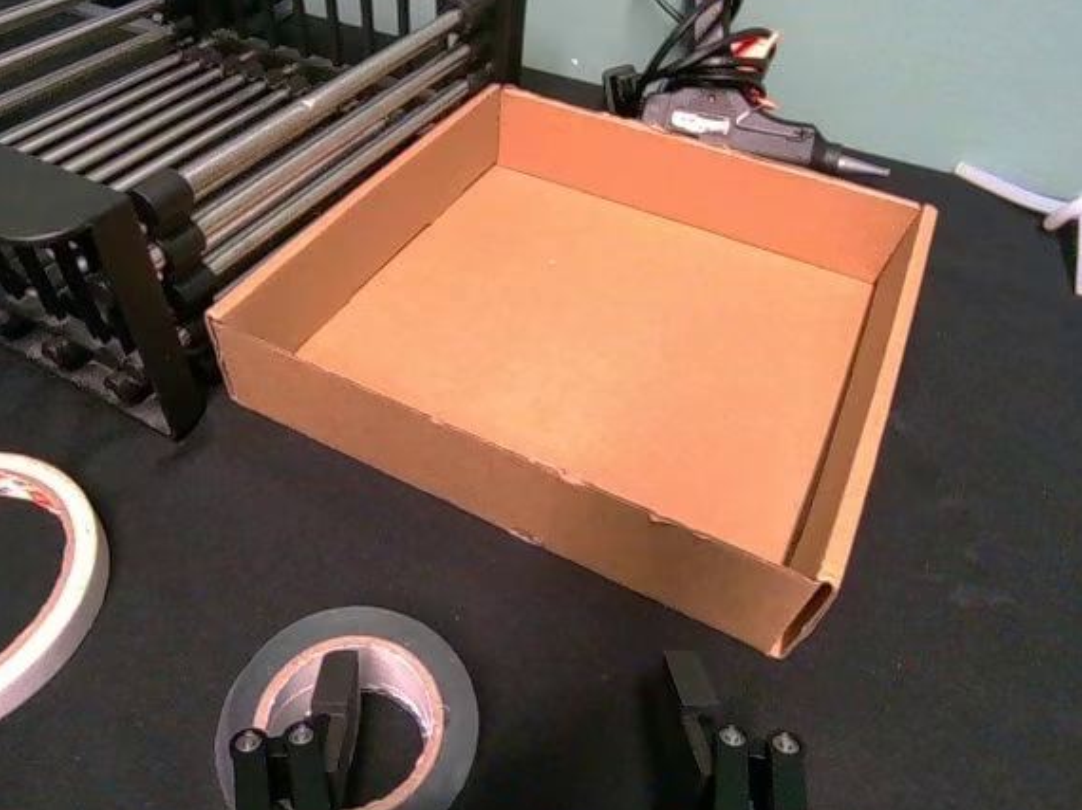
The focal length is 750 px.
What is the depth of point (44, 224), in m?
0.184
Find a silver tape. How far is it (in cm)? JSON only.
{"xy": [410, 666], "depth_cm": 18.8}
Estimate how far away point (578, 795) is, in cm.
18.4
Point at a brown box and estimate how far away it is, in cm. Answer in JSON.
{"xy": [617, 334], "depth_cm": 29.5}
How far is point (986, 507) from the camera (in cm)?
24.6
